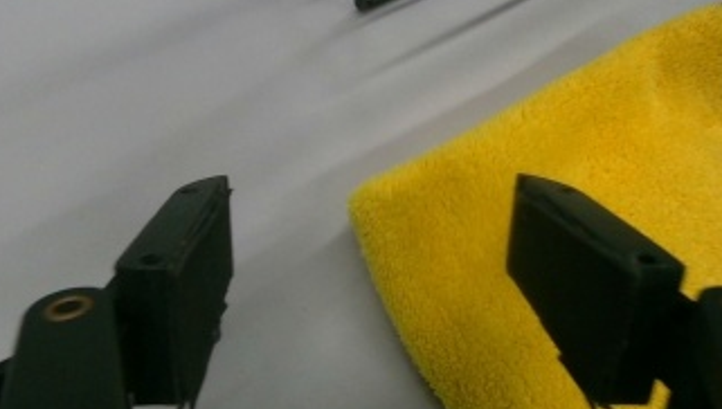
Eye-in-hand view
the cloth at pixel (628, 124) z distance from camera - 6.2 inches
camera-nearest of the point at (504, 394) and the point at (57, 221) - The point at (504, 394)
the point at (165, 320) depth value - 2.6 inches
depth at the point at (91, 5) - 6.3 inches
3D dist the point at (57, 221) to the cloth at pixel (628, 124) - 6.8 inches
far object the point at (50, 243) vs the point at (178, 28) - The point at (178, 28)
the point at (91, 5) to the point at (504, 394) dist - 6.9 inches
